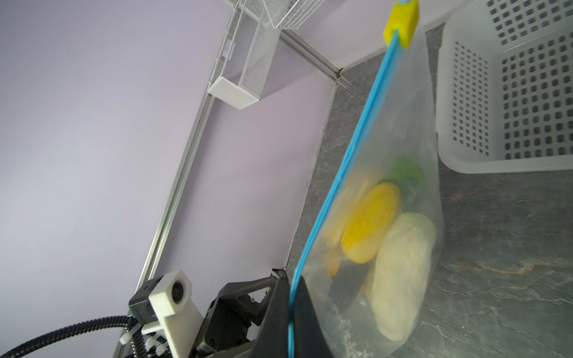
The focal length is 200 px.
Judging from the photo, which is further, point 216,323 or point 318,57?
point 318,57

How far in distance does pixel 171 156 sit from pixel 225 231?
0.863 feet

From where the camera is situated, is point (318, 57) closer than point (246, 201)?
No

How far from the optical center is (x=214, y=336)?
0.234m

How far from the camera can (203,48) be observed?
559 millimetres

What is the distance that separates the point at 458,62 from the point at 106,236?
79.4 cm

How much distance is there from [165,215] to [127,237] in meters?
0.099

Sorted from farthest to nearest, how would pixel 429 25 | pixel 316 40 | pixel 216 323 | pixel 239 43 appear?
pixel 316 40 > pixel 239 43 > pixel 429 25 > pixel 216 323

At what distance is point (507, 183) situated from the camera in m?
0.289

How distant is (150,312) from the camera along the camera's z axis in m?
0.209

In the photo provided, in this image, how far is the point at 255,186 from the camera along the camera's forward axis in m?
0.675

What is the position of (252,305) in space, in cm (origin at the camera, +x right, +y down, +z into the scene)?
(-4.5, 15.9, 27.8)

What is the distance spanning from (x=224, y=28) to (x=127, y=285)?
27.73 inches

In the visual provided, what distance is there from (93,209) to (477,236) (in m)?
0.768

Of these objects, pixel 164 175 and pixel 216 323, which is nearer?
pixel 216 323

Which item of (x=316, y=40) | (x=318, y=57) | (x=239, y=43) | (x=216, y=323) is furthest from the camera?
(x=318, y=57)

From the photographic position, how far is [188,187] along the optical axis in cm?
58.5

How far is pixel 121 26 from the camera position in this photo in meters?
0.480

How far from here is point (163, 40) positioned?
20.36 inches

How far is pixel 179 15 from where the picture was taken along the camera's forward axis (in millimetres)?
528

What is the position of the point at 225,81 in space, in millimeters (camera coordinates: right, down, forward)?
(-136, -207, 450)

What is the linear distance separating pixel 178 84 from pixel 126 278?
489 millimetres

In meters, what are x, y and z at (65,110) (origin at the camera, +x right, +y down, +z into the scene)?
(-0.490, -0.142, 0.453)
